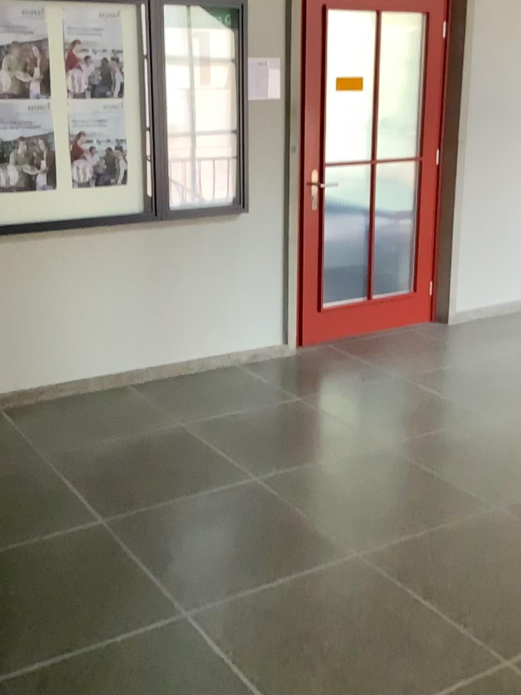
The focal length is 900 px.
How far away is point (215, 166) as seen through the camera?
4867mm

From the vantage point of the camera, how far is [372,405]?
451 cm

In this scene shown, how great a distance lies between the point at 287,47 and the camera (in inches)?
193

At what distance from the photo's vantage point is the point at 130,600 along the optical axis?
9.45 feet

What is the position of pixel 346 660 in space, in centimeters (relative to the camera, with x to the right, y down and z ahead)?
(24, 88, 261)

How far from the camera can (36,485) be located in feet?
12.0

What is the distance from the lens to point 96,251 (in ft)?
15.2

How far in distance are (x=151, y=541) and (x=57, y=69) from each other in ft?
7.68

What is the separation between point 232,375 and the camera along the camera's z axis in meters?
4.95

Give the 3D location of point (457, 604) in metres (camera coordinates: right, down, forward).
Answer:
(0.61, 0.80, 2.87)

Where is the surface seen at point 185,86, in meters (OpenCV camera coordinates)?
(-0.39, -1.36, 4.63)

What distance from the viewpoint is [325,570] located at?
3047 millimetres

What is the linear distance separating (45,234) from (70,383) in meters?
0.79

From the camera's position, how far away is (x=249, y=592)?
2924 mm
